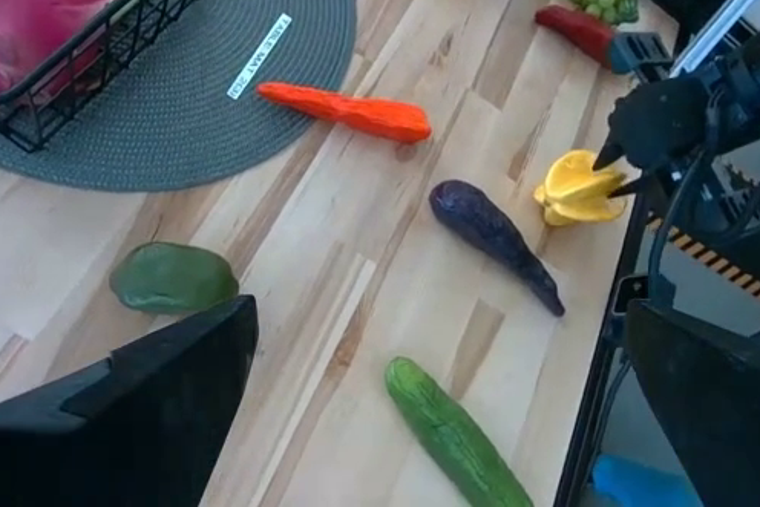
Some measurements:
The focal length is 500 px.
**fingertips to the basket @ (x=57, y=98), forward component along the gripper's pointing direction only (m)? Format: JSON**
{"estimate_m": 0.242}

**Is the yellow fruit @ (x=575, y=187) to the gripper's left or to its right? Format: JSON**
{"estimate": "right"}

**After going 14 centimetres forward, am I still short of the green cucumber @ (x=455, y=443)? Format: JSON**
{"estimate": true}

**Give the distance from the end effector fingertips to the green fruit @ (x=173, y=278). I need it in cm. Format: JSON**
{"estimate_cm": 25.6}

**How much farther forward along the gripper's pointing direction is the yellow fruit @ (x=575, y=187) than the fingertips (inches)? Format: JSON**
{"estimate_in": 13.3}

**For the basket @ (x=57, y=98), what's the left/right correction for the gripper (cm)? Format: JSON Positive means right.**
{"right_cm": -24.4}

